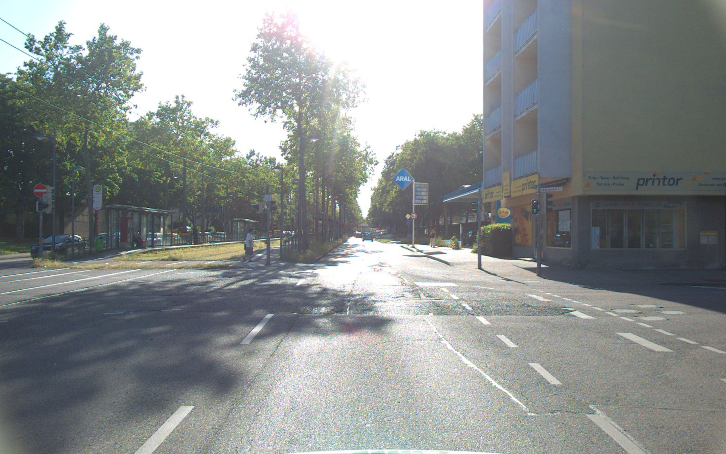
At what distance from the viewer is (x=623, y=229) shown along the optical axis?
105 feet

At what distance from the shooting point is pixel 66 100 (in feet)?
103

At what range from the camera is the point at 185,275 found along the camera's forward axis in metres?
19.5

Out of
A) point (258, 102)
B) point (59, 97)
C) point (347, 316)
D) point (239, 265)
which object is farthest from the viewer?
point (258, 102)

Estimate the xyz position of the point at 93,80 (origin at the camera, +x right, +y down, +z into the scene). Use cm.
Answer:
(-1397, -688, 3096)

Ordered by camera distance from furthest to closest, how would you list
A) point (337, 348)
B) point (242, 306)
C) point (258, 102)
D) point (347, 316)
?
point (258, 102)
point (242, 306)
point (347, 316)
point (337, 348)

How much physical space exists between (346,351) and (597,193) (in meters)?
21.8

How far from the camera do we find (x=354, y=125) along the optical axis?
60.1 metres

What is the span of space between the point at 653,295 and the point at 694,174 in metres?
13.8

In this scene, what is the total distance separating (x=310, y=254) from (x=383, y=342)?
23.6m

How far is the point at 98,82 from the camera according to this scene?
33.2 meters

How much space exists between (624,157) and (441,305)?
1700cm

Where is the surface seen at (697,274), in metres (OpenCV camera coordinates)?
(12.55, 1.86, 23.28)

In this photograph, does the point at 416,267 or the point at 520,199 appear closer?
the point at 416,267

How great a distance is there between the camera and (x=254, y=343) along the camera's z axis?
803cm

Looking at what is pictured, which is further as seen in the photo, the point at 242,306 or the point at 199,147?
the point at 199,147

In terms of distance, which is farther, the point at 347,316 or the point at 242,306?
the point at 242,306

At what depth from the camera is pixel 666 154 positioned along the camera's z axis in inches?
1018

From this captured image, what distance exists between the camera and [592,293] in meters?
15.2

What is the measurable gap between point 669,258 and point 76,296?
23971 millimetres

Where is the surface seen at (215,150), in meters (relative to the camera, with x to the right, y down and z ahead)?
(-14.87, -6.71, 59.28)

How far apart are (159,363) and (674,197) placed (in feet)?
84.6

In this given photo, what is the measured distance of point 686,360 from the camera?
7.25 meters
